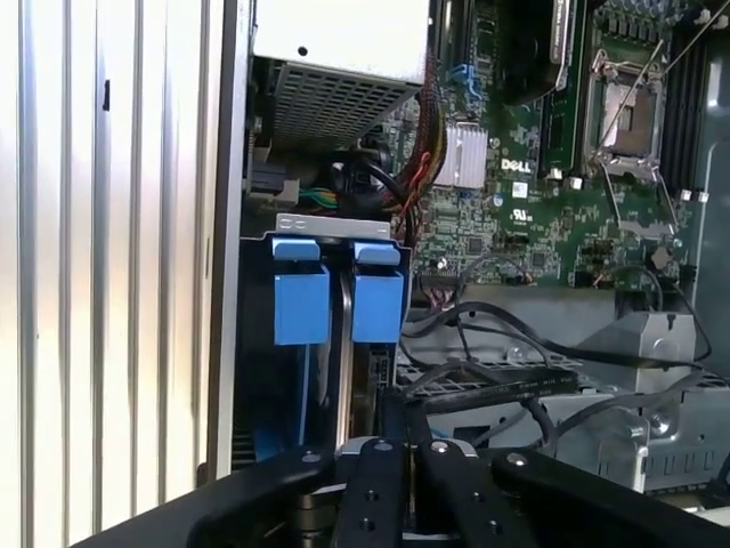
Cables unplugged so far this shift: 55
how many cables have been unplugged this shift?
55 cables
is the spot at pixel [181, 171] further away than 0.5 metres from cam
No.
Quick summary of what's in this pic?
A robot gripper is over an open computer case with a green circuit board, black cables, a perforated metal box and two blue parts.
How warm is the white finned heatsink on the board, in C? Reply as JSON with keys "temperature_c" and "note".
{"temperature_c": null, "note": "can't tell the temperature from a photo"}
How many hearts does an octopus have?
Three
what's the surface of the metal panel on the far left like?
ridged, with vertical grooves
